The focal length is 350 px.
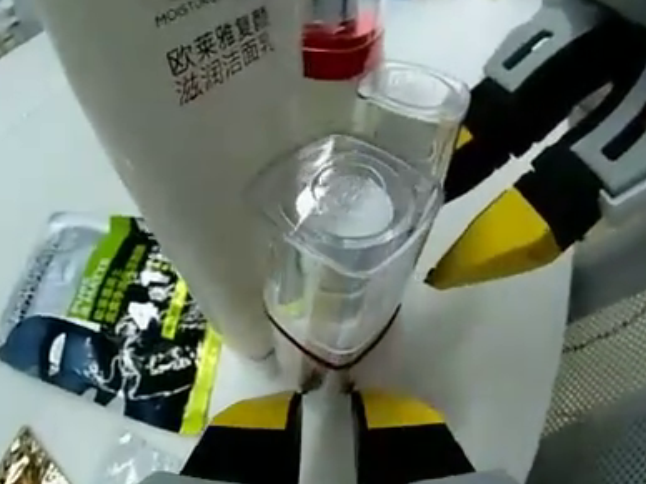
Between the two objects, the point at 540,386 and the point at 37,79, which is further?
the point at 37,79

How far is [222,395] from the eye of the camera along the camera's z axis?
0.481ft

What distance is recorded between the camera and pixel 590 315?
179 millimetres

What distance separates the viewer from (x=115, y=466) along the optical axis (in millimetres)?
118

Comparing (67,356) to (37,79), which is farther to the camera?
(37,79)

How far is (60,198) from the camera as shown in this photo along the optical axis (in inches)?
8.54

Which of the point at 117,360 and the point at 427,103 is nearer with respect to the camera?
the point at 427,103

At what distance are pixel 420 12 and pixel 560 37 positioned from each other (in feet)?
1.796

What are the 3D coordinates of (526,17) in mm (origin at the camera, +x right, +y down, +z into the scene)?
(533, -582, 665)

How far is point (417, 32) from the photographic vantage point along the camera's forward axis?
439mm

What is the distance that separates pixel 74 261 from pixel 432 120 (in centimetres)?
21.4

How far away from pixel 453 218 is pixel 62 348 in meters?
0.248

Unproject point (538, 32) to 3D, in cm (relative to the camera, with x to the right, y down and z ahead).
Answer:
(8.5, -8.2, 10.2)

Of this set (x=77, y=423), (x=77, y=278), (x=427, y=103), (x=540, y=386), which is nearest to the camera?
(x=427, y=103)

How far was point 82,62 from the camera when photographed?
0.032 metres

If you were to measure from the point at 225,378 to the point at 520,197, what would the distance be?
0.143 m

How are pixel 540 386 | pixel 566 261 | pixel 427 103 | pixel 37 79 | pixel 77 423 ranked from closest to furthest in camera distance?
pixel 427 103 → pixel 77 423 → pixel 540 386 → pixel 566 261 → pixel 37 79

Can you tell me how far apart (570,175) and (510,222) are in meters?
0.025

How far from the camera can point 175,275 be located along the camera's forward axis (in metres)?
0.181

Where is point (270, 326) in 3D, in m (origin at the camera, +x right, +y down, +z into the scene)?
(-0.017, 0.028, 0.113)

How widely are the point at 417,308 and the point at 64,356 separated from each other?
0.635 ft

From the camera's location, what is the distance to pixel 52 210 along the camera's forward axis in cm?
20.9

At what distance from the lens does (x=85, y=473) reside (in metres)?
0.113
